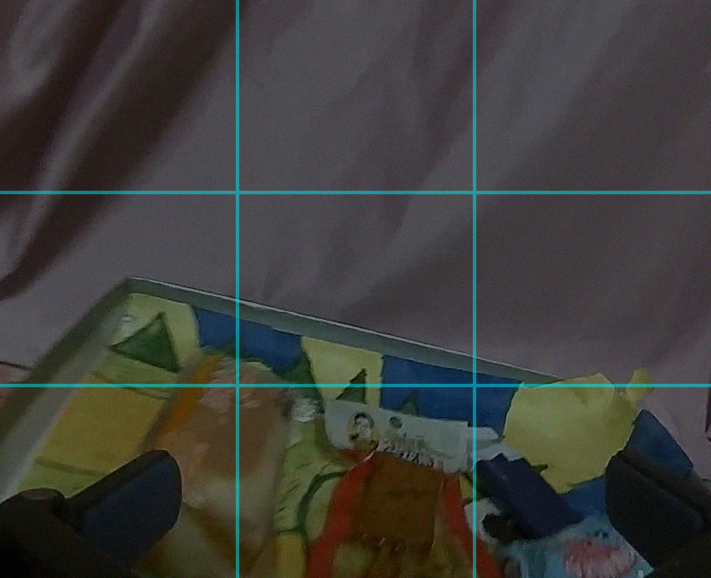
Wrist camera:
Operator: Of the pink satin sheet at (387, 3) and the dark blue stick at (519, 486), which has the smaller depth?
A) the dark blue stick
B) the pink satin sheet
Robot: A) the dark blue stick
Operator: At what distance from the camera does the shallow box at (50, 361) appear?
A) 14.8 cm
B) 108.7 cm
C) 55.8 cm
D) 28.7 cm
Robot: D) 28.7 cm
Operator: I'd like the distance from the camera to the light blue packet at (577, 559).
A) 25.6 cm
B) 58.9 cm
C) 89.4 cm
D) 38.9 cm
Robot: A) 25.6 cm
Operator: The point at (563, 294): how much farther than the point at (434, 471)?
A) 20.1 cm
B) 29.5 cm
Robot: A) 20.1 cm
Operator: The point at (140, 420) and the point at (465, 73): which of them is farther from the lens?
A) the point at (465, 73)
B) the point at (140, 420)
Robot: A) the point at (465, 73)
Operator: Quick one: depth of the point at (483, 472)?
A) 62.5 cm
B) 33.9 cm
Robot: B) 33.9 cm
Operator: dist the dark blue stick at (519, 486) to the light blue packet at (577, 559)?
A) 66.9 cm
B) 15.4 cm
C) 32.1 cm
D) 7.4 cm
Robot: D) 7.4 cm
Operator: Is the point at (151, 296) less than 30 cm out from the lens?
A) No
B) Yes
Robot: A) No
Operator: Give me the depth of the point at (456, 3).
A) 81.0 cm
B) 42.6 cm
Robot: B) 42.6 cm
